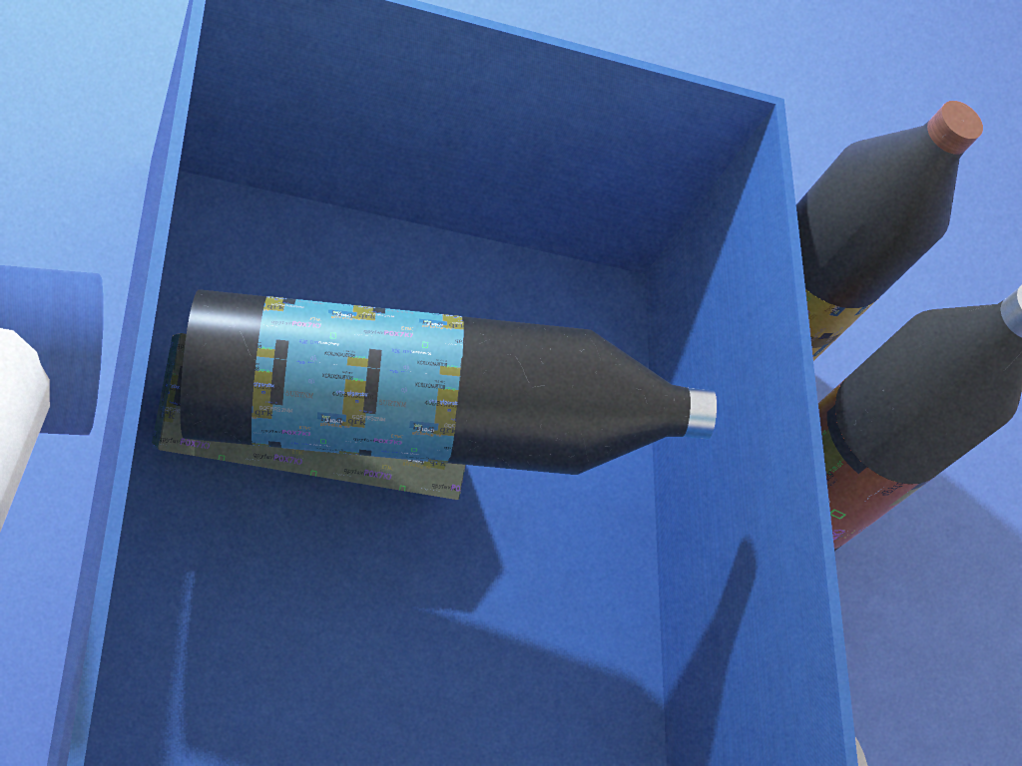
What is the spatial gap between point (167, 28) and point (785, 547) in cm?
62.6

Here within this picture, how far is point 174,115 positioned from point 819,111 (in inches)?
28.25

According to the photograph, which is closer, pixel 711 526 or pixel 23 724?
pixel 23 724

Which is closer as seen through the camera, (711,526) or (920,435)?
(920,435)

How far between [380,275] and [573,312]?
0.15m

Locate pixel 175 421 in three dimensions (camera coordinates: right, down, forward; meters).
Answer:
(-0.206, 0.024, 0.905)

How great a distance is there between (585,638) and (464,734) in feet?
0.37

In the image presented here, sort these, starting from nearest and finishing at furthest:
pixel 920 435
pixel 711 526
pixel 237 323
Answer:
pixel 237 323
pixel 920 435
pixel 711 526

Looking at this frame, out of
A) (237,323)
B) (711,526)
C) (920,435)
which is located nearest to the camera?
(237,323)

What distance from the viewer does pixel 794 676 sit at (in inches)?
33.23

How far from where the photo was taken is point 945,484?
3.909 feet

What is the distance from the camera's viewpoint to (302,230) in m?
1.09

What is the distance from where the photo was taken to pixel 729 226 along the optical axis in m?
1.05

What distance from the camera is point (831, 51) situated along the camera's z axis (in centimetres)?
140.7

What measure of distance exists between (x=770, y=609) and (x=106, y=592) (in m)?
0.40

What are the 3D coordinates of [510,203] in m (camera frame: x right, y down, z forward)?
(0.000, -0.135, 1.108)

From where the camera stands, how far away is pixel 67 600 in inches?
35.43

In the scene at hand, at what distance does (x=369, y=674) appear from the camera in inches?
37.04

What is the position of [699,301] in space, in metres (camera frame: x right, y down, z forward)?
(0.137, -0.059, 1.072)

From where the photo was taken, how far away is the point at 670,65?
4.329 ft

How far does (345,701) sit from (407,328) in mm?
249

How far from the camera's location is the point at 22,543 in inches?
35.73

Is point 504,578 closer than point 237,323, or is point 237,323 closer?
point 237,323
